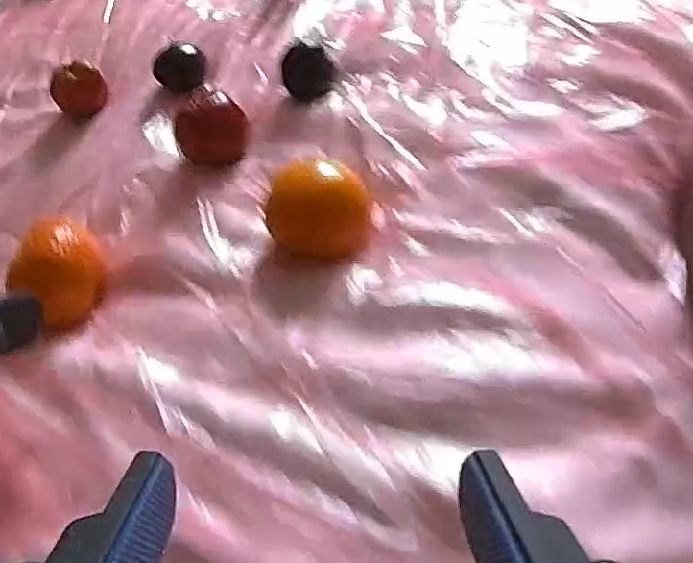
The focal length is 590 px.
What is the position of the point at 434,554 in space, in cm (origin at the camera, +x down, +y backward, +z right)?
(7.2, -14.4, 2.4)

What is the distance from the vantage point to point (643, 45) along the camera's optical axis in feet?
0.82

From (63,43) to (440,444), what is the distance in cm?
33.3

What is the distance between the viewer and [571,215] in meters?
0.21

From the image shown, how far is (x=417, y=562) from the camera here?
143 millimetres

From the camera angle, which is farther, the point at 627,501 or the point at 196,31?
the point at 196,31

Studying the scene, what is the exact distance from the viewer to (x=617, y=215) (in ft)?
0.69

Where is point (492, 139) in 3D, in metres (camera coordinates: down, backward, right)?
(-0.057, -0.229, 0.059)

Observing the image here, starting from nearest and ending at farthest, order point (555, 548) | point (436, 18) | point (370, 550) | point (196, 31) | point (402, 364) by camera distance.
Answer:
point (555, 548) → point (370, 550) → point (402, 364) → point (436, 18) → point (196, 31)

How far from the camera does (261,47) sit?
0.29 m

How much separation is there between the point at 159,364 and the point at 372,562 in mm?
97

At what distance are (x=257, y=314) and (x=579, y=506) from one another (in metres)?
0.12

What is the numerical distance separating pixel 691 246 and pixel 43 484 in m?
0.25

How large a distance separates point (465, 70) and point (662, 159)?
0.317 ft

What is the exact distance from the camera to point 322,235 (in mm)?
206

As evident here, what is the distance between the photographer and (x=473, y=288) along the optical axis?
19.4 cm

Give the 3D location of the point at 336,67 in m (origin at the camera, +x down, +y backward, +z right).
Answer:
(-0.102, -0.270, -0.004)

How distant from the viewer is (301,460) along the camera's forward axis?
16.5 centimetres

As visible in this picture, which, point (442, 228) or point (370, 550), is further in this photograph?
point (442, 228)

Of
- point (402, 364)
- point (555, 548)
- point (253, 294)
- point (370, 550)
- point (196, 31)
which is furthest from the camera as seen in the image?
point (196, 31)

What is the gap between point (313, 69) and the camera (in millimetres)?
257

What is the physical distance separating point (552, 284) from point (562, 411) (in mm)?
46

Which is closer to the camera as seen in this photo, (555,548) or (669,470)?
(555,548)
